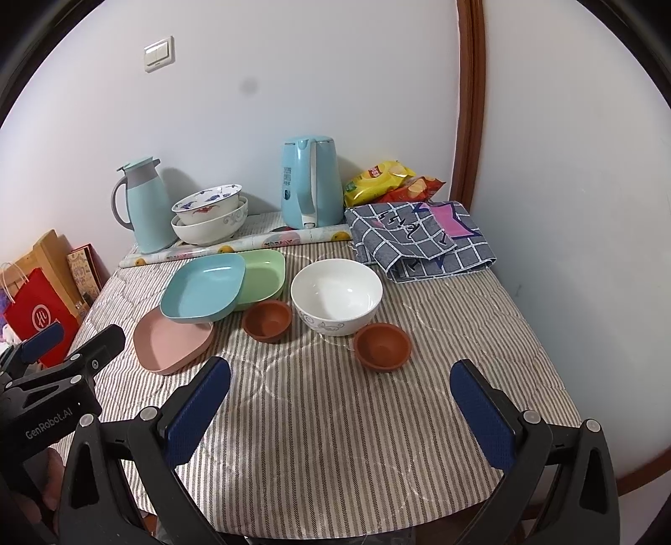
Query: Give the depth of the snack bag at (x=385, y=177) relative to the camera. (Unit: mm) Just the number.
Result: 559
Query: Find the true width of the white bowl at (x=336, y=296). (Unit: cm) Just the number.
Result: 11.9
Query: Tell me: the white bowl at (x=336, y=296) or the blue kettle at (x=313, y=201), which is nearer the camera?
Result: white bowl
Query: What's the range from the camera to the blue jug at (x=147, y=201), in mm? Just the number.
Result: 467
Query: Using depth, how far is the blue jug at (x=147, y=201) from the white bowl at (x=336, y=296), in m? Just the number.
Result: 0.512
